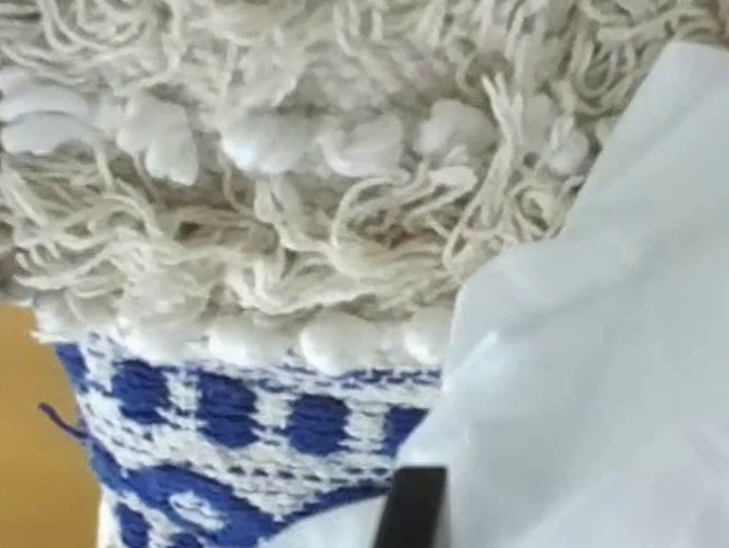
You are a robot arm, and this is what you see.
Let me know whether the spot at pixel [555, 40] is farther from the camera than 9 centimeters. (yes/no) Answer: Yes
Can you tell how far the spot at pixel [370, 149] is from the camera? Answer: Around 22.5 centimeters
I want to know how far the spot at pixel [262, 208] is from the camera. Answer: Around 23.2 centimeters
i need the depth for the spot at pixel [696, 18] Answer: Around 22.6 centimeters
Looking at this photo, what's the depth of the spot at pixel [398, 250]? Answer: Around 23.3 centimeters
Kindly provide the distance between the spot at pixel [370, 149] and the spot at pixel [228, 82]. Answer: Around 2.8 centimeters
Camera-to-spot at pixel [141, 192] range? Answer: Around 23.7 centimeters
